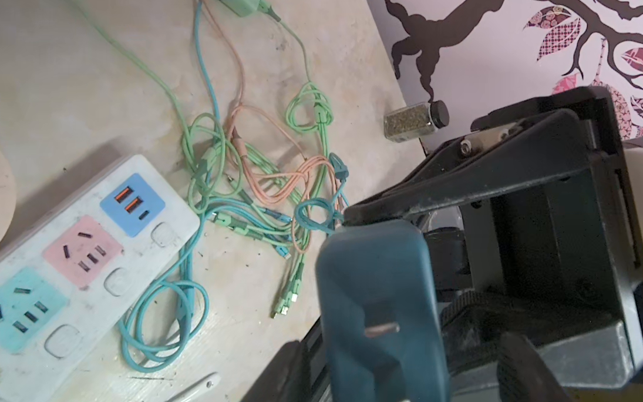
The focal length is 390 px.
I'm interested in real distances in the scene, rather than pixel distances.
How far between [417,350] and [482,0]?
70.1 cm

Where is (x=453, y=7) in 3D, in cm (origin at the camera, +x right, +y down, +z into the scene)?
(24.5, -33.6, 66.1)

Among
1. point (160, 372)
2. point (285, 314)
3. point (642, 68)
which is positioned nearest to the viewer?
point (160, 372)

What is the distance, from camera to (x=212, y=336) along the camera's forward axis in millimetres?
408

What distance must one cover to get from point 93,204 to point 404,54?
616mm

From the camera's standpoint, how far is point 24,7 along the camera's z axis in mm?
328

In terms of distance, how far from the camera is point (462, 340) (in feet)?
0.491

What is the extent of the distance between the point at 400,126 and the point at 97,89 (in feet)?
1.396

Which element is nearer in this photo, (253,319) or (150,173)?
(150,173)

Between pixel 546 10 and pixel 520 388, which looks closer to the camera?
pixel 520 388

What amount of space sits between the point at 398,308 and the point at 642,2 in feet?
2.279

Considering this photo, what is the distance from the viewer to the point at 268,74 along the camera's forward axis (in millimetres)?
492

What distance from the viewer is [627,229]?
0.122 metres

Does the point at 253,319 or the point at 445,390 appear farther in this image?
the point at 253,319

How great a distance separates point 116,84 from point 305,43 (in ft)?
0.850

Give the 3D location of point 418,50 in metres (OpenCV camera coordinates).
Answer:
(0.196, -0.283, 0.738)

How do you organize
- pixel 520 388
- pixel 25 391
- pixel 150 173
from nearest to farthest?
pixel 520 388 → pixel 25 391 → pixel 150 173

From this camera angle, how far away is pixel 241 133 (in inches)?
17.87

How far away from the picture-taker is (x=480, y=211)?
0.541ft

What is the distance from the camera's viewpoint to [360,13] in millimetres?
660

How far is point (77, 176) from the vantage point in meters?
0.344

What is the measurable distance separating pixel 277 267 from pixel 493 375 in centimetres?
36.8

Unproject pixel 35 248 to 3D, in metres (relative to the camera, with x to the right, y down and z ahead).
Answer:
(-0.173, 0.023, 0.297)
